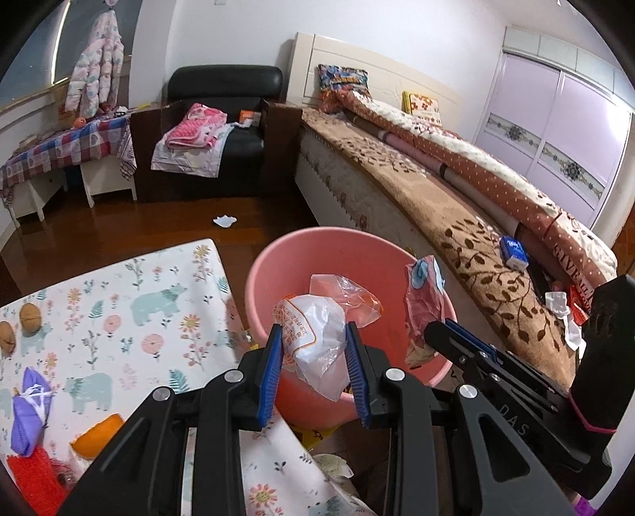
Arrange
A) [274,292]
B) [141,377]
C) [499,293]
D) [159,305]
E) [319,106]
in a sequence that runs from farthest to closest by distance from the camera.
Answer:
[319,106]
[499,293]
[274,292]
[159,305]
[141,377]

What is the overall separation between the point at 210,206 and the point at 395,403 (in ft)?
4.355

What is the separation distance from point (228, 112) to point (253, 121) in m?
0.199

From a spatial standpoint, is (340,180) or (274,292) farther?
(340,180)

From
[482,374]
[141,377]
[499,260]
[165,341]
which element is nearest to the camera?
[482,374]

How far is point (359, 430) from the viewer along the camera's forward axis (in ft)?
1.839

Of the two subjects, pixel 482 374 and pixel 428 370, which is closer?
pixel 482 374

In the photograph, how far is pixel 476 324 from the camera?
14.53 inches

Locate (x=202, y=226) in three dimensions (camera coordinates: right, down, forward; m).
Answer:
(-0.543, -0.205, 1.075)

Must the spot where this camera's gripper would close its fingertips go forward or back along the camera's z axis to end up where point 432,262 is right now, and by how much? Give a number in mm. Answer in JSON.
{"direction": "forward", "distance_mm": 50}

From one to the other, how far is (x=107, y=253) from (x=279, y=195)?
0.995 m

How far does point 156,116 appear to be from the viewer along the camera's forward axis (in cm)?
83.1

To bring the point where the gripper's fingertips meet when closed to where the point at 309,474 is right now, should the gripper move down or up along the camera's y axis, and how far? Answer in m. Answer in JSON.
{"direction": "down", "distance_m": 0.114}

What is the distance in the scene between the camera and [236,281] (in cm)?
88.8

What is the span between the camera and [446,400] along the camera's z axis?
0.068 meters

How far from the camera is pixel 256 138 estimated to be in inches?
44.39

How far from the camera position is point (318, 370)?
11.0 cm

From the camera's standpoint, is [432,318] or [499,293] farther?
[499,293]

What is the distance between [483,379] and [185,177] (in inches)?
54.31

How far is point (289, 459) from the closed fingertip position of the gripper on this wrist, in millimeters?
105

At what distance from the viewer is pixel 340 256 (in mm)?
323

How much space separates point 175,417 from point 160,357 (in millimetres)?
156

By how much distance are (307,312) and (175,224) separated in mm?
1186

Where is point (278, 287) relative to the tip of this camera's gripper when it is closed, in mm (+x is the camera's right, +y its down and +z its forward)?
(-42, -13, 148)

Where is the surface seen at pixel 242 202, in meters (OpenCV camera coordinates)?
(-0.404, -0.366, 1.270)

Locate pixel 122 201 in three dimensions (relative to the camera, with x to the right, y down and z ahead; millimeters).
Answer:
(-1182, -412, 1107)

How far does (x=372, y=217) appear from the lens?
0.683 metres
